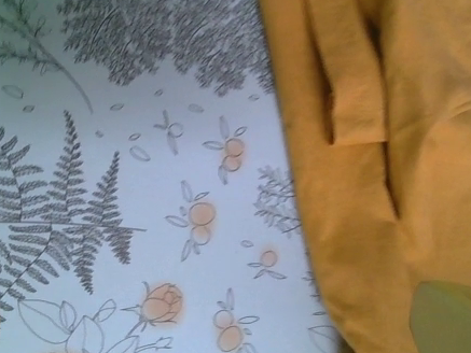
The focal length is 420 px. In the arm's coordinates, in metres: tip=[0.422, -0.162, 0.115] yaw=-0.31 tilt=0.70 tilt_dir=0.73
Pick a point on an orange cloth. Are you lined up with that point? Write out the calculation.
Orange cloth: at (404, 125)
Going straight down, the gripper lands at: (114, 258)
Offset right in the picture ≈ 0.147 m
Offset up in the picture ≈ 0.063 m
Picture right, in the arm's axes = (cos(yaw), sin(yaw)) = (cos(-0.31), sin(-0.31)) = (0.952, -0.305)
Picture up, in the arm's axes = (-sin(yaw), cos(yaw)) = (0.305, 0.952)
Move = offset right * picture right + offset up * picture up = 0.147 * (0.952, -0.305) + 0.063 * (0.305, 0.952) = (0.159, 0.015) m
New position = tip + move = (0.422, -0.162) + (0.159, 0.015) = (0.581, -0.147) m
Length of the move = sqrt(0.159^2 + 0.015^2) = 0.160 m
Lined up (within 0.02 m)? 0.160 >= 0.02, so no
